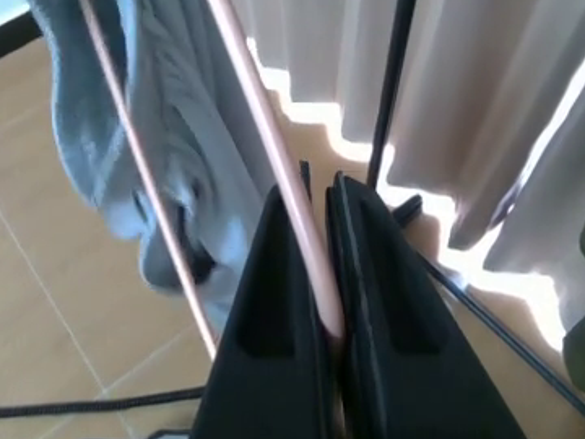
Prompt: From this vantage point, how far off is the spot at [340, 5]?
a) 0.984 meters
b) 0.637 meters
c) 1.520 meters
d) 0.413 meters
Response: a

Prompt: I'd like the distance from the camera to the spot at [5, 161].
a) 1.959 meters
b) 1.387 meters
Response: b

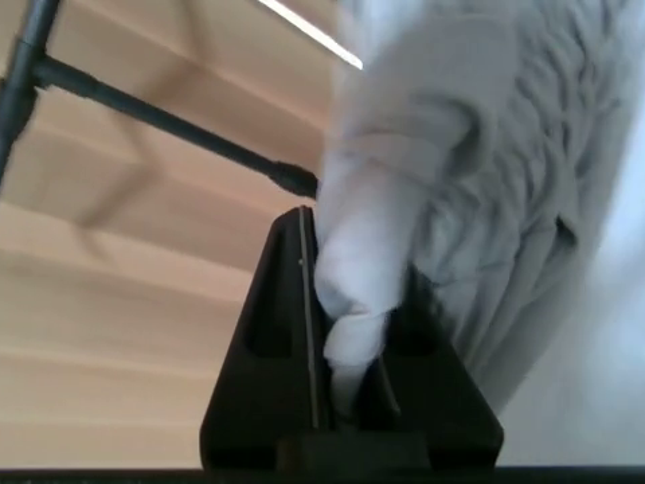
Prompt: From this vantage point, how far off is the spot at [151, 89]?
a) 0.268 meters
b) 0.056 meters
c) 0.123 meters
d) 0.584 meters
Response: d

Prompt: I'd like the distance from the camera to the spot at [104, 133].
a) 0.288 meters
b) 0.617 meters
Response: b

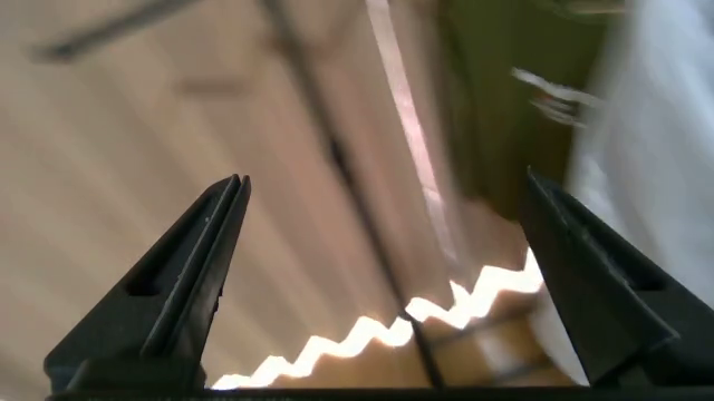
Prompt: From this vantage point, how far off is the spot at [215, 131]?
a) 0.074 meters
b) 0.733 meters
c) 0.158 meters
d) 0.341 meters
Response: b

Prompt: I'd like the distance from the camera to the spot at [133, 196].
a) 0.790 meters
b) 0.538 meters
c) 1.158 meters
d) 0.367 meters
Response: a

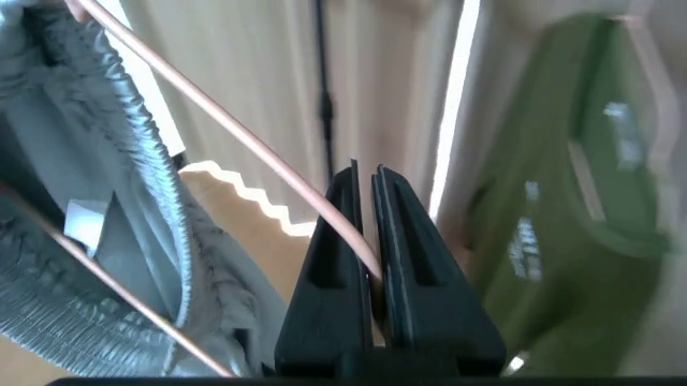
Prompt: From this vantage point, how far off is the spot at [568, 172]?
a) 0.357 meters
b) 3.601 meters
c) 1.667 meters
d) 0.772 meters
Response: a

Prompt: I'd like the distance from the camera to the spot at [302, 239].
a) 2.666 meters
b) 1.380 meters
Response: b

